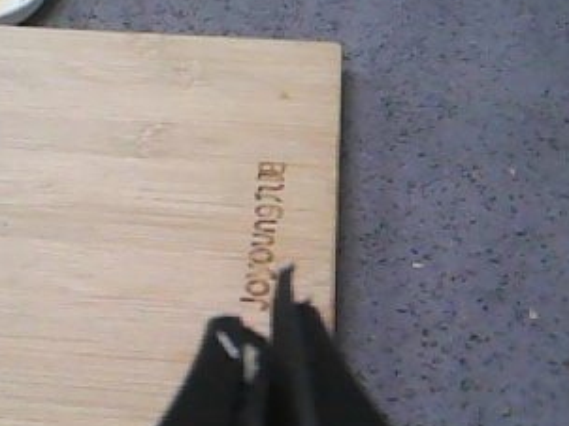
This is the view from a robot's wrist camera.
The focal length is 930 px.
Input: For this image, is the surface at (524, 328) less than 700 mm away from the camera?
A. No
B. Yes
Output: B
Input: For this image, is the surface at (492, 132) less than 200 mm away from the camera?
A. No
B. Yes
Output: A
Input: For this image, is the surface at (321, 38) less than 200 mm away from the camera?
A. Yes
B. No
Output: B
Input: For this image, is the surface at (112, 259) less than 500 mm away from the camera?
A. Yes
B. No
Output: A
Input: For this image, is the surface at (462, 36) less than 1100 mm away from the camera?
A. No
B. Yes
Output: B
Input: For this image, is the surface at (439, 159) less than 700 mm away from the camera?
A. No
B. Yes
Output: B
